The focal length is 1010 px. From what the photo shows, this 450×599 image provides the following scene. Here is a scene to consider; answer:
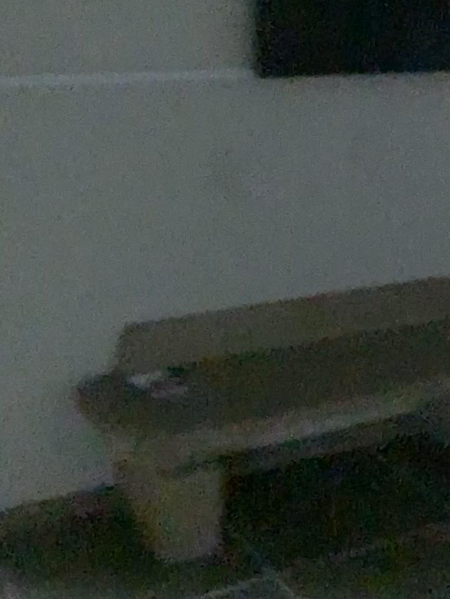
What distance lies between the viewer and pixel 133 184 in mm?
3173

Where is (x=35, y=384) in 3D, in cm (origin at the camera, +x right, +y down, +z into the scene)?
(-59, 26, 321)

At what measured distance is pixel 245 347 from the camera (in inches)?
135

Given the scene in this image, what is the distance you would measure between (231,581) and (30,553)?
623 mm

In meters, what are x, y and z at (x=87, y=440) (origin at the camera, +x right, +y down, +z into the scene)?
(-0.44, 0.45, 3.33)

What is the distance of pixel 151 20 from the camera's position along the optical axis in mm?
3046

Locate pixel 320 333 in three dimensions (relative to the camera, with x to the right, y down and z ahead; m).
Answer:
(0.33, 0.12, 3.52)

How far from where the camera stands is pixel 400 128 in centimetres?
353

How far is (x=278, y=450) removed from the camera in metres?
3.08

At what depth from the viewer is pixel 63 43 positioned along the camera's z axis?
2954 millimetres

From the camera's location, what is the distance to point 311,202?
3468mm

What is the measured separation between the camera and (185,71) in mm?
3138

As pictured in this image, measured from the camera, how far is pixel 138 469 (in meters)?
2.99
